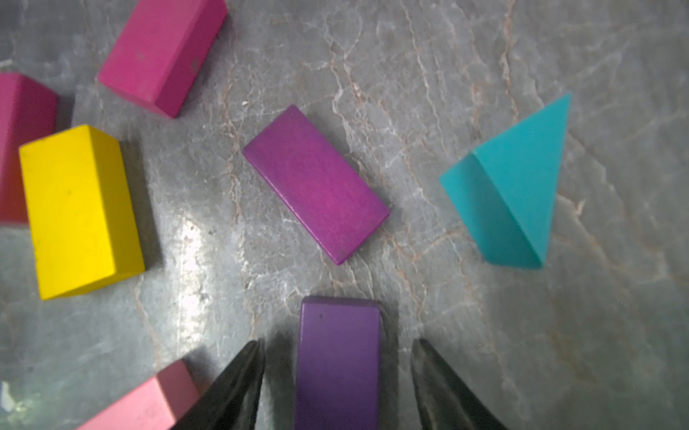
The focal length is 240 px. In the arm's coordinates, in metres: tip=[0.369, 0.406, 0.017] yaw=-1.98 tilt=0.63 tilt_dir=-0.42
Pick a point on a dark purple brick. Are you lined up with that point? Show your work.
Dark purple brick: pixel (338, 365)
Spot straight below the gripper: (338, 351)
Offset right in the image ≈ -0.001 m
Offset up in the image ≈ -0.001 m
Image right, in the arm's axes = (cos(yaw), sin(yaw)) = (cos(-1.98), sin(-1.98)) = (-0.398, -0.917)
Image up, in the arm's axes = (-sin(yaw), cos(yaw)) = (0.917, -0.398)
Move = offset right · image right + offset up · image up = -0.001 · (-0.398, -0.917) + (-0.001) · (0.917, -0.398) = (-0.001, 0.001) m
Goal = tip + move = (0.369, 0.406) + (-0.001, 0.001) = (0.368, 0.407) m
Distance to move = √((-0.001)² + 0.001²) = 0.001 m
Lined up (within 0.02 m)? 0.001 < 0.02, so yes
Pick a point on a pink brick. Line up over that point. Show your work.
Pink brick: pixel (149, 401)
Spot straight below the gripper: (338, 351)
Offset right in the image ≈ -0.067 m
Offset up in the image ≈ -0.014 m
Image right, in the arm's axes = (cos(yaw), sin(yaw)) = (cos(-1.98), sin(-1.98)) = (-0.398, -0.917)
Image up, in the arm's axes = (-sin(yaw), cos(yaw)) = (0.917, -0.398)
Move = offset right · image right + offset up · image up = -0.067 · (-0.398, -0.917) + (-0.014) · (0.917, -0.398) = (0.014, 0.067) m
Goal = tip + move = (0.369, 0.406) + (0.014, 0.067) = (0.383, 0.473) m
Distance to move = √(0.014² + 0.067²) = 0.068 m
Lined up before moving (within 0.02 m)? 0.068 ≥ 0.02, so no
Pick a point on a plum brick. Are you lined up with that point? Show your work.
Plum brick: pixel (316, 182)
Spot straight below the gripper: (338, 351)
Offset right in the image ≈ -0.010 m
Offset up in the image ≈ 0.061 m
Image right, in the arm's axes = (cos(yaw), sin(yaw)) = (cos(-1.98), sin(-1.98)) = (-0.398, -0.917)
Image up, in the arm's axes = (-sin(yaw), cos(yaw)) = (0.917, -0.398)
Move = offset right · image right + offset up · image up = -0.010 · (-0.398, -0.917) + 0.061 · (0.917, -0.398) = (0.060, -0.015) m
Goal = tip + move = (0.369, 0.406) + (0.060, -0.015) = (0.429, 0.391) m
Distance to move = √(0.060² + (-0.015)²) = 0.062 m
Lined up (within 0.02 m)? 0.062 ≥ 0.02, so no
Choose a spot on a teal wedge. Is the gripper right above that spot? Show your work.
Teal wedge: pixel (515, 186)
Spot straight below the gripper: (338, 351)
Offset right in the image ≈ 0.056 m
Offset up in the image ≈ 0.056 m
Image right, in the arm's axes = (cos(yaw), sin(yaw)) = (cos(-1.98), sin(-1.98)) = (-0.398, -0.917)
Image up, in the arm's axes = (-sin(yaw), cos(yaw)) = (0.917, -0.398)
Move = offset right · image right + offset up · image up = 0.056 · (-0.398, -0.917) + 0.056 · (0.917, -0.398) = (0.029, -0.074) m
Goal = tip + move = (0.369, 0.406) + (0.029, -0.074) = (0.398, 0.332) m
Distance to move = √(0.029² + (-0.074)²) = 0.079 m
Lined up (within 0.02 m)? 0.079 ≥ 0.02, so no
